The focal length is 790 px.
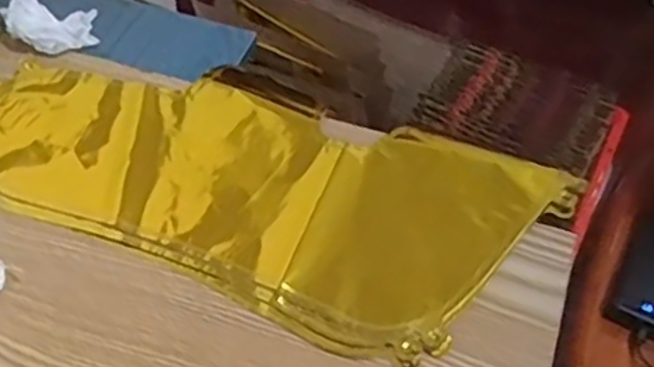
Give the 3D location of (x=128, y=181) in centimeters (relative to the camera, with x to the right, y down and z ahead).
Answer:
(-13.6, -0.1, 54.0)

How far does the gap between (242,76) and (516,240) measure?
0.25 meters

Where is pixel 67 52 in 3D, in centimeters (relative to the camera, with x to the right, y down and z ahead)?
(-20.2, -10.2, 61.7)

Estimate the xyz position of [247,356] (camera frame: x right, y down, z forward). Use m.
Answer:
(-0.047, 0.103, 0.470)

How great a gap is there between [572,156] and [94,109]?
542 millimetres

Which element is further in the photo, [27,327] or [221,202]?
[221,202]

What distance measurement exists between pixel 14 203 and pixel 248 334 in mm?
188

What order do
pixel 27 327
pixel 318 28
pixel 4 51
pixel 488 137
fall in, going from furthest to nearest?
pixel 488 137
pixel 318 28
pixel 4 51
pixel 27 327

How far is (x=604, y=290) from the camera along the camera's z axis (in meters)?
0.89

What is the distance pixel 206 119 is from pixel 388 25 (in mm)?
459

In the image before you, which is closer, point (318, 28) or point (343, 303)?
point (343, 303)

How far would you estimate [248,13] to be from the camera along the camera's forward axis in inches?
31.68

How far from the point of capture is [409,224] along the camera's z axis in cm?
51.4

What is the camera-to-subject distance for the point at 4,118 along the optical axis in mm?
566

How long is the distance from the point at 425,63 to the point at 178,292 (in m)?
0.55

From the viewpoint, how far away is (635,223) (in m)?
0.99

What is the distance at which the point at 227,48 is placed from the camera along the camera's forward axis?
0.64 m

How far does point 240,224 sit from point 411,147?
13.4 centimetres

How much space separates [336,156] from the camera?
1.796ft

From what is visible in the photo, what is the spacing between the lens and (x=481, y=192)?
0.54 meters

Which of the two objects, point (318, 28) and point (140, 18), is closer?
point (140, 18)

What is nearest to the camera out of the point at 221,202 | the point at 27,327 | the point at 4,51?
the point at 27,327

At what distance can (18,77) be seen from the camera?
585 mm
